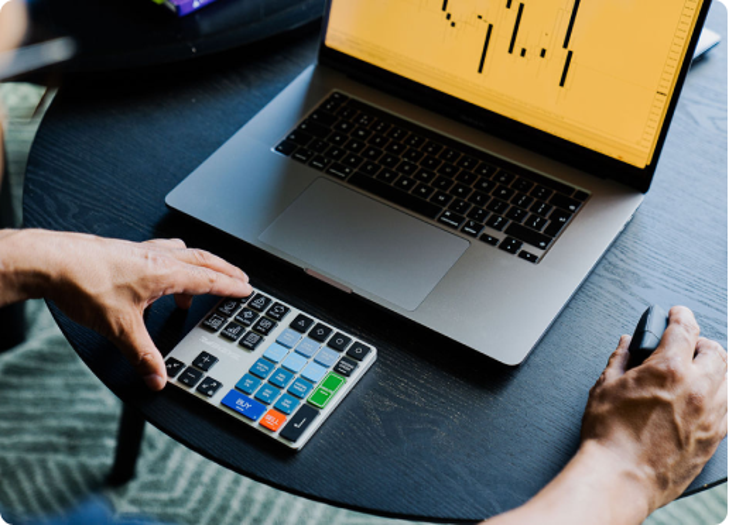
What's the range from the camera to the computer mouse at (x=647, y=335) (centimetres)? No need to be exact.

98 centimetres.

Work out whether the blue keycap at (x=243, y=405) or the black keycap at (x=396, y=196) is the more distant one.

The black keycap.

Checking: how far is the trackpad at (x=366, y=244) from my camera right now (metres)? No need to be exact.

1.06 metres.

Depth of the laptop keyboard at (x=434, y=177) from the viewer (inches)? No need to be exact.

44 inches.

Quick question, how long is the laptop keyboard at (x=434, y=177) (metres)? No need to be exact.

0.26 metres.

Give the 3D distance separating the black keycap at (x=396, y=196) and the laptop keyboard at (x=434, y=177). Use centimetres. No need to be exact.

4 centimetres.

